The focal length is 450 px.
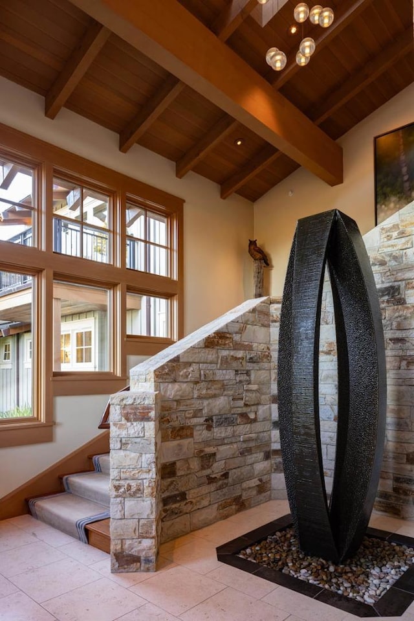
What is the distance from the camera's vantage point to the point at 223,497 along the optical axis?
3.57 m

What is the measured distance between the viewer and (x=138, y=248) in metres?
5.42

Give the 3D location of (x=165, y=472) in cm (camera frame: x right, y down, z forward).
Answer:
(-29, 114, 315)

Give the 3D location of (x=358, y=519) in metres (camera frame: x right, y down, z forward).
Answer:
(0.92, 1.26, 2.70)

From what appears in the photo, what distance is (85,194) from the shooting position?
4934 mm

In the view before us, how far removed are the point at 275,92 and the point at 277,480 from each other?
13.6ft

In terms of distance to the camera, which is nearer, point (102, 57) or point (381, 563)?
point (381, 563)

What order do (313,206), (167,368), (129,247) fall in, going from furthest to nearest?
(313,206)
(129,247)
(167,368)

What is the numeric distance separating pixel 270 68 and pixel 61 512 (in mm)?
4866

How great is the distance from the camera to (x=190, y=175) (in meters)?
6.14

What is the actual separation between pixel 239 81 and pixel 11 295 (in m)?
3.09

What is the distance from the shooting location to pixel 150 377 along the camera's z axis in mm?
3064

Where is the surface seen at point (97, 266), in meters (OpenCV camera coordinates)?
(-1.18, -0.48, 4.82)

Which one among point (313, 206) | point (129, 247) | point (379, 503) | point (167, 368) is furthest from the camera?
point (313, 206)

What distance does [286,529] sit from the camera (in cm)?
330

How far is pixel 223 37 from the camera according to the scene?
428 centimetres

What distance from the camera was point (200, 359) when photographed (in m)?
3.47

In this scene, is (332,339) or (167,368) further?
(332,339)

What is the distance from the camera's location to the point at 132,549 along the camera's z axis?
270 centimetres

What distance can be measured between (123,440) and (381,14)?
4964mm

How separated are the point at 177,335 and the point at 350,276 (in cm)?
309

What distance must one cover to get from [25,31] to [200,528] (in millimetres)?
4370

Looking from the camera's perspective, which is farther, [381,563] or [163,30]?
[163,30]
